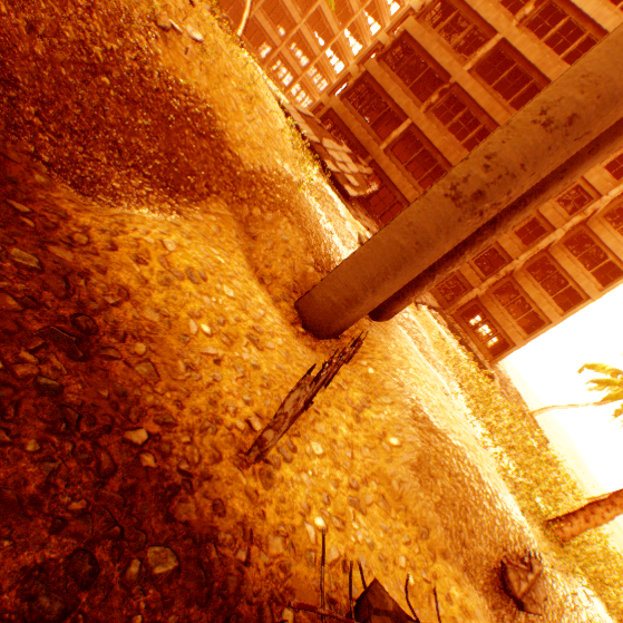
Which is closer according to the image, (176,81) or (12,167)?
(12,167)

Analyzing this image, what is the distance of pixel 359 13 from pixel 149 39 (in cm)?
4635

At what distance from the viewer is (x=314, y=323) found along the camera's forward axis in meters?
8.63

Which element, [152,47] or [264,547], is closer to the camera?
[264,547]

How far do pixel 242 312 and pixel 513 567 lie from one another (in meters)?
7.40

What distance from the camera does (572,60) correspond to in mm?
21129

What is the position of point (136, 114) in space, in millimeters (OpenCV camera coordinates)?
(-3397, -3837, 7310)

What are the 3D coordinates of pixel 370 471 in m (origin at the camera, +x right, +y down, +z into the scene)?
(1.14, 3.09, 6.67)

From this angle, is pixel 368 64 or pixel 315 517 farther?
pixel 368 64

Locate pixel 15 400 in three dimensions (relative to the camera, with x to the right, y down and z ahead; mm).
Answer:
(-2364, 722, 2954)

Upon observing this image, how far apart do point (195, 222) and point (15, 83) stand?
3308 millimetres

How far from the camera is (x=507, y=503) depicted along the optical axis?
7.98 meters

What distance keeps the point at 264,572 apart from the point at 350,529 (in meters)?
1.92

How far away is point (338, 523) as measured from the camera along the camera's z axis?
5.03m

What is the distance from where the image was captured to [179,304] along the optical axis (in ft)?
18.6

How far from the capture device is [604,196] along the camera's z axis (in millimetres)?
21025

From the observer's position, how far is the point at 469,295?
24.1 meters

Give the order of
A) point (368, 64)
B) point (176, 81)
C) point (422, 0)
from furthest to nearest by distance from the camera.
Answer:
point (422, 0), point (368, 64), point (176, 81)

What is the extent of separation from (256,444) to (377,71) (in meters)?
24.9

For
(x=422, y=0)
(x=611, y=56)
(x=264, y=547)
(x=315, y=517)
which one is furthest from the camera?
(x=422, y=0)

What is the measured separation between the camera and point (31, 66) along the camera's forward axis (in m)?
5.65

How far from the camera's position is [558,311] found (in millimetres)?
25991

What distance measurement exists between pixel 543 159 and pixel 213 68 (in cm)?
813
